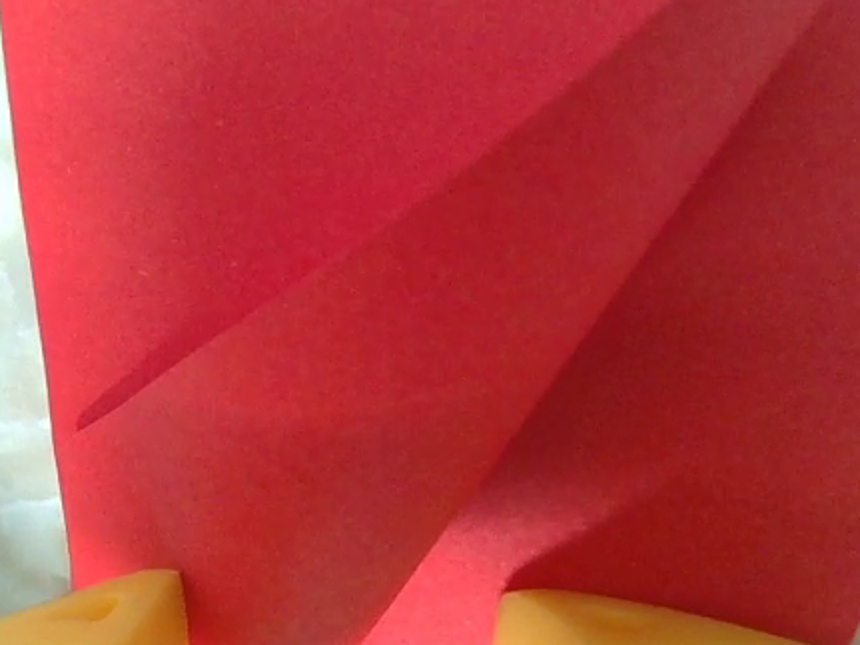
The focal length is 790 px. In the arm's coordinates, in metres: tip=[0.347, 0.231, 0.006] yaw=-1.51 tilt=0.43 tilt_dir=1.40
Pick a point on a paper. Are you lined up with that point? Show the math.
Paper: at (418, 276)
Where the gripper would land: (359, 606)
Gap right in the picture ≈ 0.006 m
Gap up in the picture ≈ 0.042 m
Picture right, in the arm's axes = (cos(yaw), sin(yaw)) = (cos(-1.51), sin(-1.51)) = (0.061, -0.998)
Picture up, in the arm's axes = (-sin(yaw), cos(yaw)) = (0.998, 0.061)
Move = gap right · picture right + gap up · picture up = 0.006 · (0.061, -0.998) + 0.042 · (0.998, 0.061) = (0.042, -0.003) m
New position = tip + move = (0.347, 0.231) + (0.042, -0.003) = (0.389, 0.228) m
Distance to move = √(0.042² + (-0.003)²) = 0.042 m
Lined up (within 0.02 m)? 0.042 ≥ 0.02, so no
